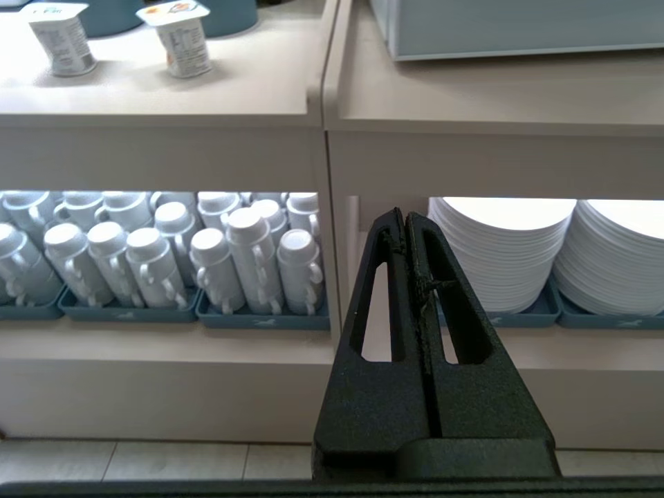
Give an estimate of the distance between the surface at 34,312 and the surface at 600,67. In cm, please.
102.8 centimetres
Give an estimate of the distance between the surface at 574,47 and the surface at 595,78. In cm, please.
4.6 centimetres
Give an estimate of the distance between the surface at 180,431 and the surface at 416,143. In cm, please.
93.2 centimetres
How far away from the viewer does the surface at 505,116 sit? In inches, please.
17.3 inches
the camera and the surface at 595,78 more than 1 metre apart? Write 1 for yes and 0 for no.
0
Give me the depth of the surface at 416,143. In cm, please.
46.2 centimetres
